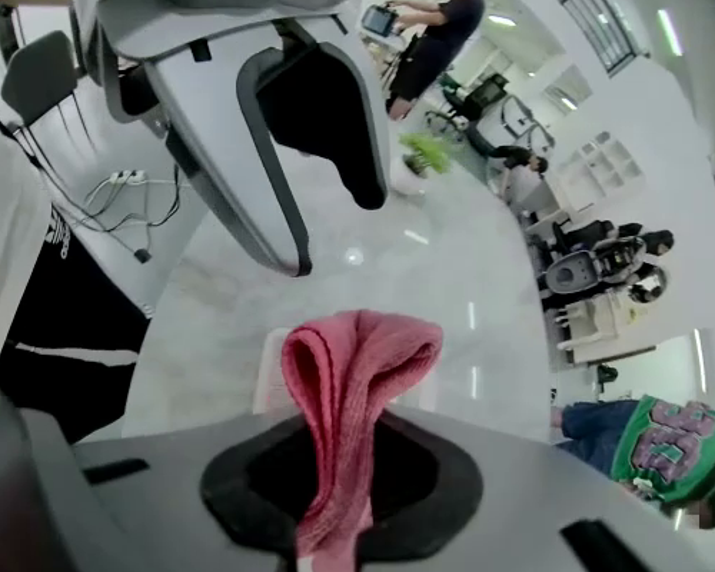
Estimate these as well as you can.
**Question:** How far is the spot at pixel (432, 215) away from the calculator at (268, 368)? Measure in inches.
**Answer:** approx 13.0 in

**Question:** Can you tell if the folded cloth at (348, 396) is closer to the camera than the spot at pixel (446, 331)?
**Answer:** Yep

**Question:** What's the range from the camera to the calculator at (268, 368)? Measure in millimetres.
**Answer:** 156 mm or so.

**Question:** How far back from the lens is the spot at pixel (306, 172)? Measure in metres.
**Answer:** Maybe 0.259 m.

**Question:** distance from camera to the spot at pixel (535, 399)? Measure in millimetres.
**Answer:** Roughly 326 mm from the viewpoint.

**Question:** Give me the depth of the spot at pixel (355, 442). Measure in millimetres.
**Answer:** It's roughly 71 mm from the lens.

